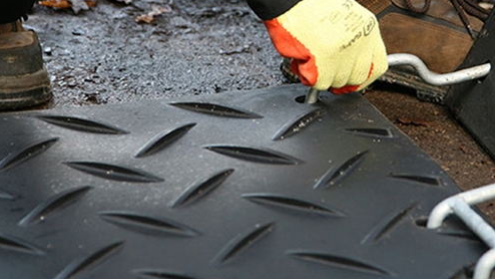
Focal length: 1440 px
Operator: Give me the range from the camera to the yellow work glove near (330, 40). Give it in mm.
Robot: 1646 mm
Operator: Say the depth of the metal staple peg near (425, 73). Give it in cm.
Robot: 175.6 cm
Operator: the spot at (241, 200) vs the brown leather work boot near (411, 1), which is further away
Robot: The brown leather work boot near (411, 1)
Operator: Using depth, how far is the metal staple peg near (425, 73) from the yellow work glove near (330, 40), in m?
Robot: 0.167 m
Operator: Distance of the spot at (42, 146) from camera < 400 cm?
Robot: Yes
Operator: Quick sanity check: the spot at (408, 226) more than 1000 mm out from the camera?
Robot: Yes
